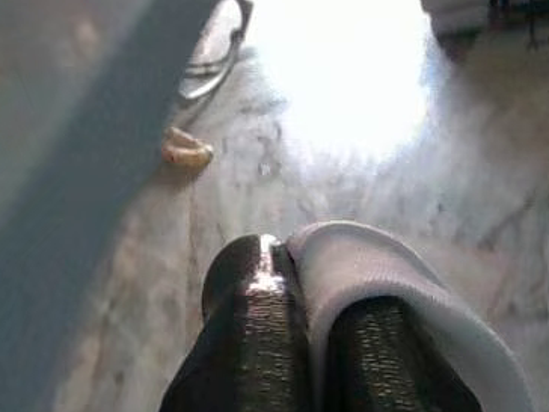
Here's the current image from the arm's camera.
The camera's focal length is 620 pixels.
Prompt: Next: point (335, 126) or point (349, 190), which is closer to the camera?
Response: point (349, 190)

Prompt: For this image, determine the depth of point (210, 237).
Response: ~4.0 feet

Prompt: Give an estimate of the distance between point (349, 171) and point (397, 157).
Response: ~0.3 feet

